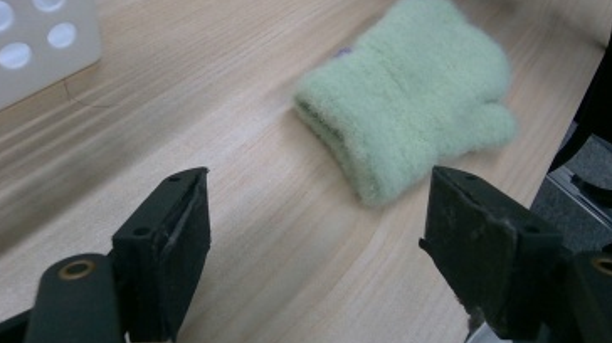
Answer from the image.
(1) If the white perforated basket at (0, 39) were dragged vertically to the bottom of the photo, would the bottom-left quarter contain it?
Solution: yes
(2) To set a cup down as far from the white perforated basket at (0, 39) as possible, which side of the image should it go on, left or right?
Solution: right
